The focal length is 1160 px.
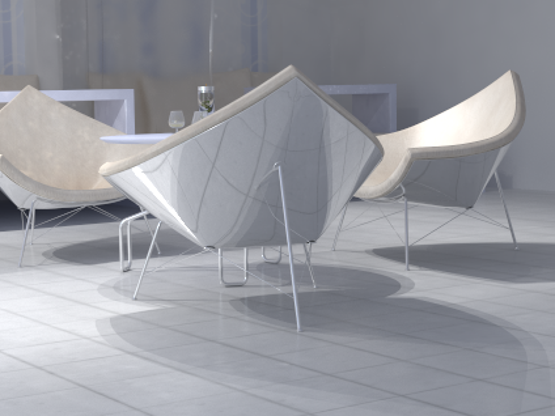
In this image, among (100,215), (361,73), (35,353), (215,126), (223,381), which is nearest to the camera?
(223,381)

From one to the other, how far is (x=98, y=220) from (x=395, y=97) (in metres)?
2.92

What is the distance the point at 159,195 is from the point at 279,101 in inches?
19.2

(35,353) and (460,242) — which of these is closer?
(35,353)

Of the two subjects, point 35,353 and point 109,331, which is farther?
point 109,331

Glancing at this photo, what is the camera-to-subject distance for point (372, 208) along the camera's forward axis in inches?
276

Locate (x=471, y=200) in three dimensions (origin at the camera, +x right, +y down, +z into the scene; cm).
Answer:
(76, -3, 472)

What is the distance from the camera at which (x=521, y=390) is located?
268 centimetres

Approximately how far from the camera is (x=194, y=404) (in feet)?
8.33

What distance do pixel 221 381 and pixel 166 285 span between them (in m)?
1.46

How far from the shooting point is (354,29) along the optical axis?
954 centimetres

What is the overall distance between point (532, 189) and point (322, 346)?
534cm

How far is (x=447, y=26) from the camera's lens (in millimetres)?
8736

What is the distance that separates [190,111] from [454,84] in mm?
2583

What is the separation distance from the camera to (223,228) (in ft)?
11.6

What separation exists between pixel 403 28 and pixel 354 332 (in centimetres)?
606

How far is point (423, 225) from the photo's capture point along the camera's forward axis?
6057mm

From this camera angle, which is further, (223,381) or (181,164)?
(181,164)

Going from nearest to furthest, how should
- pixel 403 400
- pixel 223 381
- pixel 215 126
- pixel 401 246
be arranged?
1. pixel 403 400
2. pixel 223 381
3. pixel 215 126
4. pixel 401 246

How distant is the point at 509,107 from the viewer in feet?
15.8

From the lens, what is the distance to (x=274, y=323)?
3.46 m

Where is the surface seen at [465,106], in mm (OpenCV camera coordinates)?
(800, -436, 5127)

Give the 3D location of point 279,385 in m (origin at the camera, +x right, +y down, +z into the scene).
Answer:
(0.00, 0.41, 2.72)
